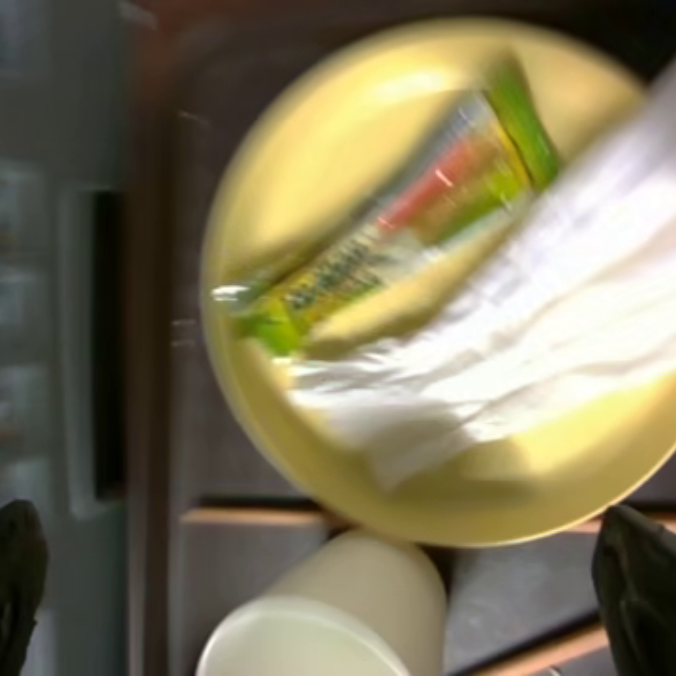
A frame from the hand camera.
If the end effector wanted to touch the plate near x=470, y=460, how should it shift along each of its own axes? Right by 6.4 centimetres / down by 7.8 centimetres / forward by 13.3 centimetres.
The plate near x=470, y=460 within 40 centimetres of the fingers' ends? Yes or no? Yes.
